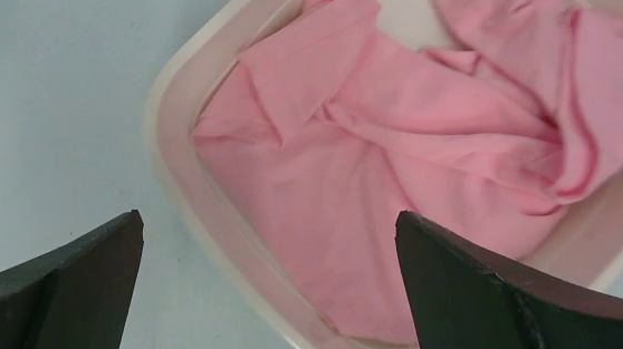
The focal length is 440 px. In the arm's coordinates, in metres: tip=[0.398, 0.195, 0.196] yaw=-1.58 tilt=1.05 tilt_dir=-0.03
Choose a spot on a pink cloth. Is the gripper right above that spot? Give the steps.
Pink cloth: pixel (337, 129)
Going straight down, the gripper lands at: (264, 232)
Offset right in the picture ≈ 0.057 m
Offset up in the picture ≈ 0.079 m
Picture right, in the arm's axes = (cos(yaw), sin(yaw)) = (cos(-1.58), sin(-1.58)) = (-0.009, -1.000)
Picture up, in the arm's axes = (-sin(yaw), cos(yaw)) = (1.000, -0.009)
Move = offset right * picture right + offset up * picture up = 0.057 * (-0.009, -1.000) + 0.079 * (1.000, -0.009) = (0.078, -0.058) m
Goal = tip + move = (0.398, 0.195) + (0.078, -0.058) = (0.476, 0.137) m
Length of the move = sqrt(0.078^2 + (-0.058)^2) = 0.097 m
Lined up (within 0.02 m)? 0.097 >= 0.02, so no
